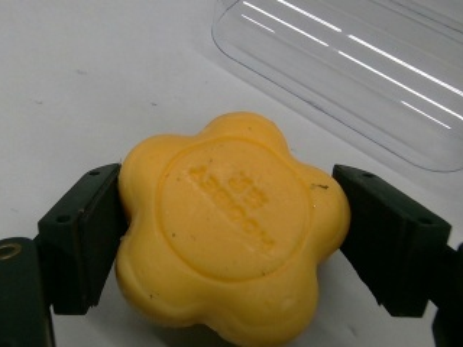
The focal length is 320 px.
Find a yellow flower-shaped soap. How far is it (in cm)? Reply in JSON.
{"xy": [236, 211], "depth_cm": 7.6}
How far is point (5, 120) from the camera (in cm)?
12.4
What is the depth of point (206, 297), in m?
0.071
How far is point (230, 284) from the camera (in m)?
0.071
